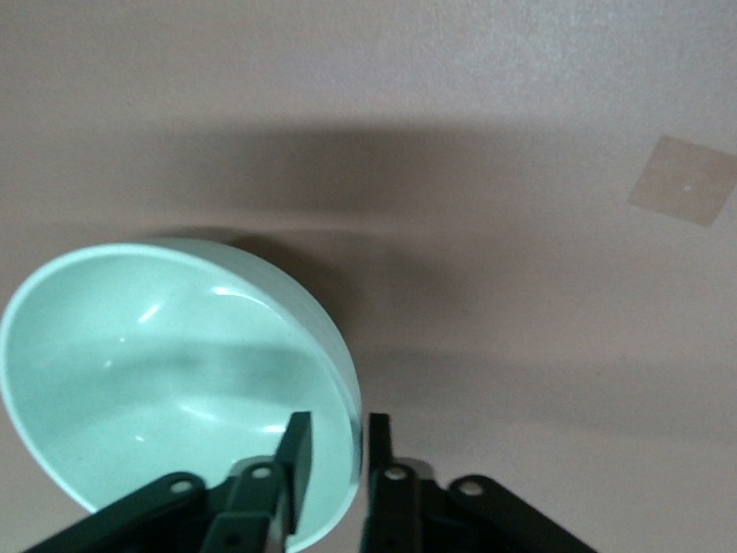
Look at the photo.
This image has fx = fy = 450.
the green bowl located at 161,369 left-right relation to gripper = left
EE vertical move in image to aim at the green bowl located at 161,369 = up
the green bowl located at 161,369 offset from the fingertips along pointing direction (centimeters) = 3.7
